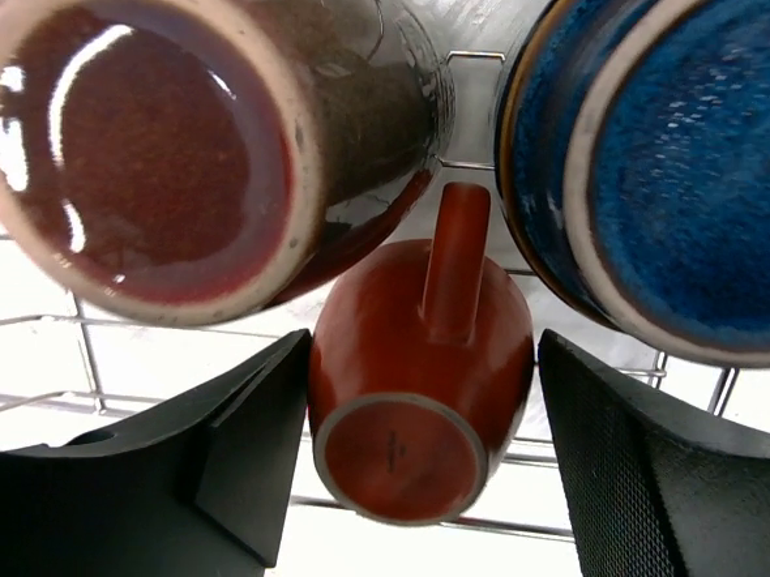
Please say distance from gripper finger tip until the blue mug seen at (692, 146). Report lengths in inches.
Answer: 4.0
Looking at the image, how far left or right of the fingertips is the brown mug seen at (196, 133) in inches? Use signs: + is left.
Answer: 0.9
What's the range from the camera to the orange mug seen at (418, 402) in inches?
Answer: 4.1
